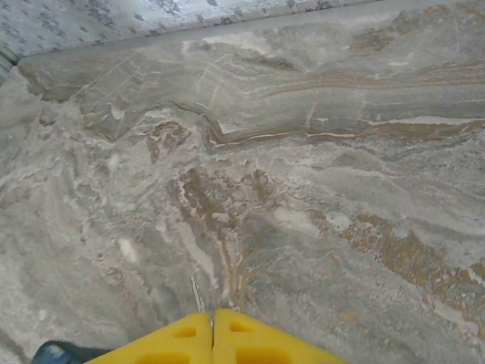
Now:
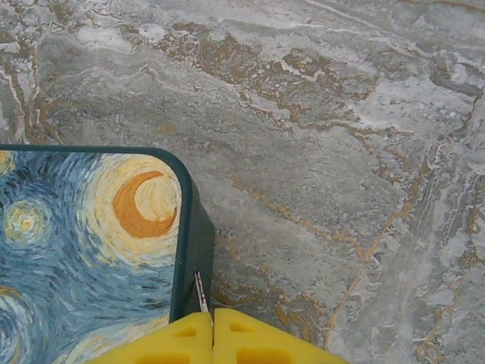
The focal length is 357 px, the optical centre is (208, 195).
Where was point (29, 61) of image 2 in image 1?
[235, 231]
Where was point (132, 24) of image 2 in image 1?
[321, 210]
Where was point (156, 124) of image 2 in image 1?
[339, 310]
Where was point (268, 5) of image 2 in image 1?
[455, 207]
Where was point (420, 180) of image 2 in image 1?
out of view
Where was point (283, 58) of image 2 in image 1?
[471, 267]
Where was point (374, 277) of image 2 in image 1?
out of view
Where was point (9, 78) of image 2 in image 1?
[220, 243]
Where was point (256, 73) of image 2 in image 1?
[440, 278]
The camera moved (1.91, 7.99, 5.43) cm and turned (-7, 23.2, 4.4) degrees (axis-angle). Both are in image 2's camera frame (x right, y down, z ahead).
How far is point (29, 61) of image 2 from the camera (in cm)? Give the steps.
In image 1: (235, 231)
Lens distortion: small
Without the rotation = (235, 231) rotated by (7, -23.2, -4.4) degrees = (87, 191)
Disparity in y = 191 − 61 = 130 px
Pixels from centre = 191 − 195 = -4 px
Depth = (focal length × move down − pixels from centre × move ahead) / disparity = (357 × 7.99 − (-4) × 5.43) / 130 = (2852.43 − (-21.72)) / 130 = 2874.15 / 130 = 22.1 cm
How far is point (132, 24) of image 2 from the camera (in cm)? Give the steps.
In image 1: (321, 210)
Lens distortion: small
Without the rotation = (321, 210) rotated by (7, -23.2, -4.4) degrees = (172, 163)
Disparity in y = 163 − 24 = 139 px
Pixels from centre = 163 − 195 = -32 px
Depth = (focal length × move down − pixels from centre × move ahead) / disparity = (357 × 7.99 − (-32) × 5.43) / 139 = (2852.43 − (-173.76)) / 139 = 3026.19 / 139 = 21.8 cm
